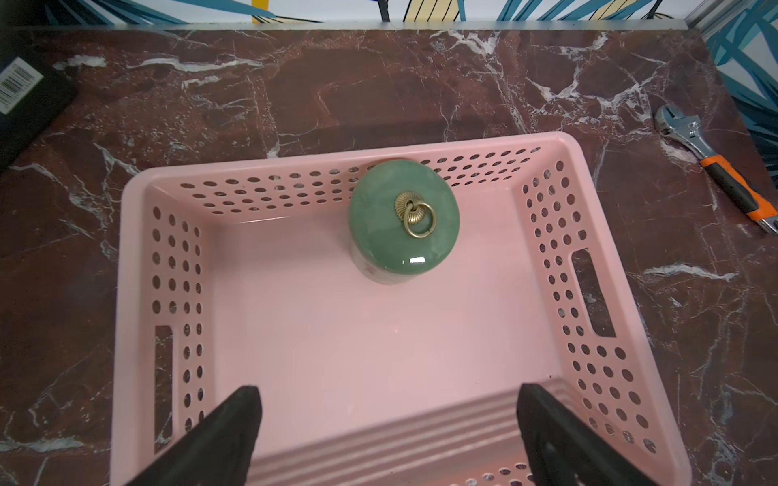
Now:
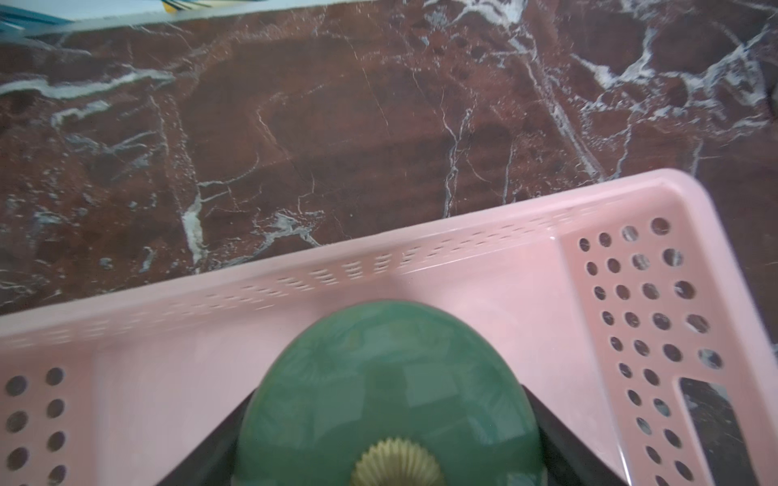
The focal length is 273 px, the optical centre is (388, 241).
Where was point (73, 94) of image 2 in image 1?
[196, 69]
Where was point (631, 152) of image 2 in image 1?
hidden
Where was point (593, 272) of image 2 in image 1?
[530, 205]
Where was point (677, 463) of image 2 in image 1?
[572, 309]
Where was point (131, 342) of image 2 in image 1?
[234, 225]
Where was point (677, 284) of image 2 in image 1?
[568, 197]
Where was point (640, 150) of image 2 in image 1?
hidden
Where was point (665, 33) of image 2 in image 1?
[588, 71]
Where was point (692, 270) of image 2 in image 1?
[573, 187]
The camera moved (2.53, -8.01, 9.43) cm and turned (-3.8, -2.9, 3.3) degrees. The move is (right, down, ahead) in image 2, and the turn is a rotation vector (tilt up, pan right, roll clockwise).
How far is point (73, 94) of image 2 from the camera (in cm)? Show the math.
In image 1: (196, 69)
Lens distortion: small, but non-square pixels can throw off triangulation
Estimated depth ≈ 19.5 cm
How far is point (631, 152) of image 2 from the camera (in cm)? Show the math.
In image 1: hidden, so can't triangulate
Estimated depth ≈ 22.2 cm
